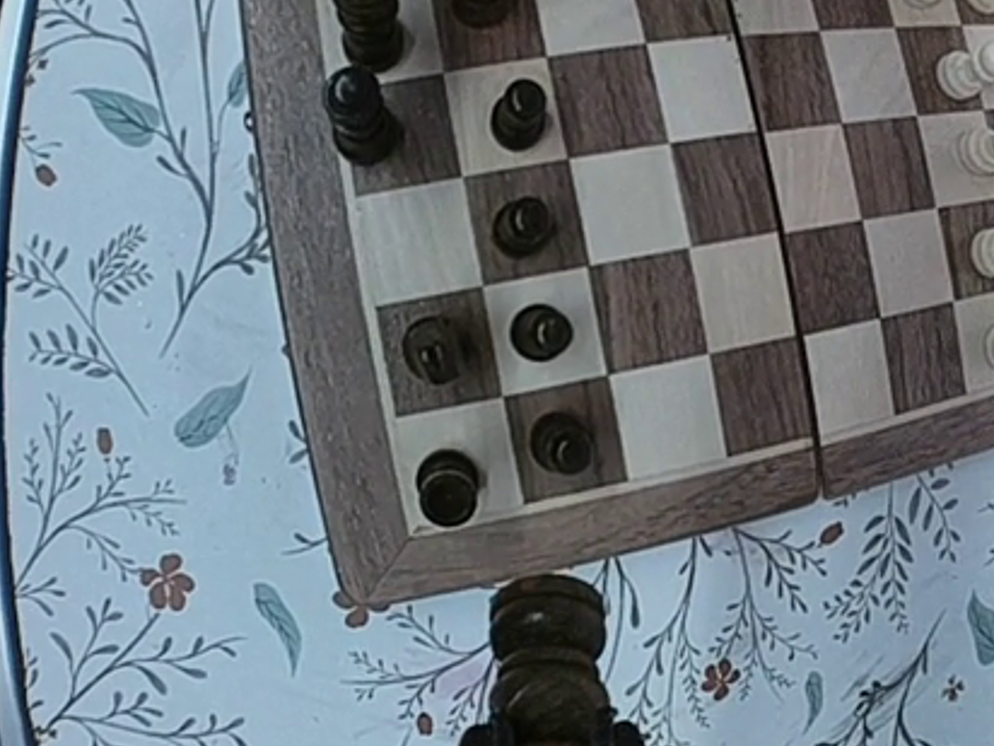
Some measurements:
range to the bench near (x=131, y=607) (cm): 23.3
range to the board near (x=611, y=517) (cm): 22.8
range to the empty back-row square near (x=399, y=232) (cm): 22.0
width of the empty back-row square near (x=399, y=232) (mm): 31
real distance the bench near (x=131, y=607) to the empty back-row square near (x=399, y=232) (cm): 14.9
